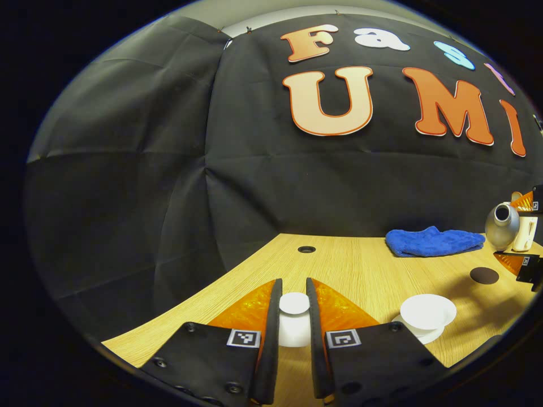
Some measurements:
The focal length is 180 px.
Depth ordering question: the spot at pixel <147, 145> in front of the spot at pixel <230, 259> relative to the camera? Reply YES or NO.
YES
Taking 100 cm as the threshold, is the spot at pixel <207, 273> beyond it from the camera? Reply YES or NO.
NO
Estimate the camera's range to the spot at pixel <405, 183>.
approximately 45.7 cm
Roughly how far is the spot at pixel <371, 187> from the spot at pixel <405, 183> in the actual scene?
approximately 11.9 cm
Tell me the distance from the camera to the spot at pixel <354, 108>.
approximately 45.8 cm
